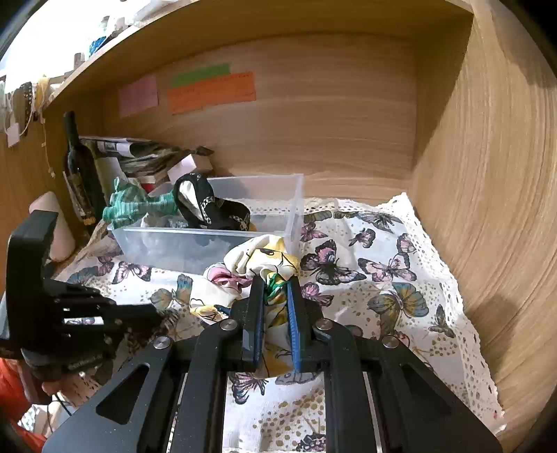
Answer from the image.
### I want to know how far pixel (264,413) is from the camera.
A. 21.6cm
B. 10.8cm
B. 10.8cm

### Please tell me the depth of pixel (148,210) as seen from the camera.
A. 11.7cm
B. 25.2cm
B. 25.2cm

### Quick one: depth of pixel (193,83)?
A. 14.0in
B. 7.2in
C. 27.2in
A. 14.0in

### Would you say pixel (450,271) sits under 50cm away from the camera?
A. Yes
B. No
A. Yes

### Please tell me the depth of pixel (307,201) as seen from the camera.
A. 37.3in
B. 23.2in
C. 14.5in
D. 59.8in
C. 14.5in

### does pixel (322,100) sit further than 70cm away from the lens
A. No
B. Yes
A. No

